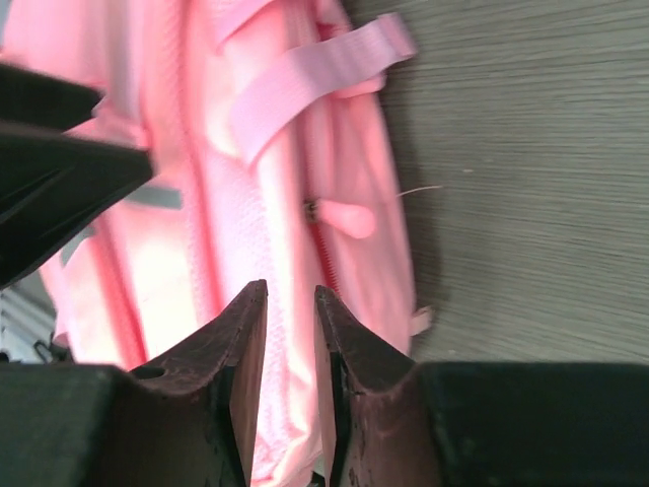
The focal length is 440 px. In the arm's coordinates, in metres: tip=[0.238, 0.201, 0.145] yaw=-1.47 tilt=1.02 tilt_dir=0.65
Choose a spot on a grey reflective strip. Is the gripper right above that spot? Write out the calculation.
Grey reflective strip: pixel (155, 197)
Going straight down, the gripper lands at: (442, 262)
Error right in the image ~ -0.109 m
Error up in the image ~ 0.036 m
Image right, in the arm's axes = (cos(yaw), sin(yaw)) = (cos(-1.47), sin(-1.47)) = (0.101, -0.995)
Image up, in the arm's axes = (-sin(yaw), cos(yaw)) = (0.995, 0.101)
Move = error right * image right + error up * image up = -0.109 * (0.101, -0.995) + 0.036 * (0.995, 0.101) = (0.025, 0.112) m
Goal = tip + move = (0.238, 0.201) + (0.025, 0.112) = (0.263, 0.313) m
Length of the move = sqrt(0.025**2 + 0.112**2) = 0.115 m
Lined up (within 0.02 m)? 0.115 >= 0.02, so no
